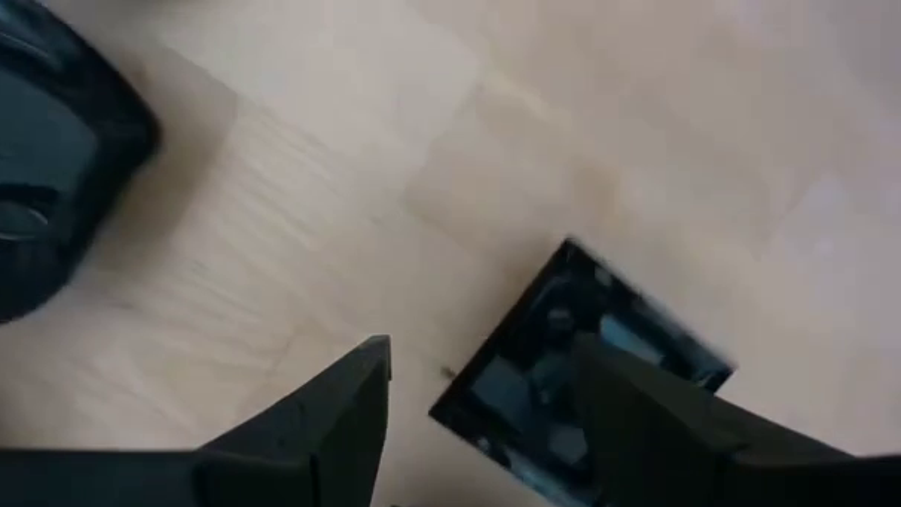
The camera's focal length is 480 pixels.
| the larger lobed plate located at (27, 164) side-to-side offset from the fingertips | Left by 10.0 centimeters. |
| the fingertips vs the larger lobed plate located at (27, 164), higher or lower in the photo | Lower. |
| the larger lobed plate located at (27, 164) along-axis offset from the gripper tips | 1.1 centimeters. |
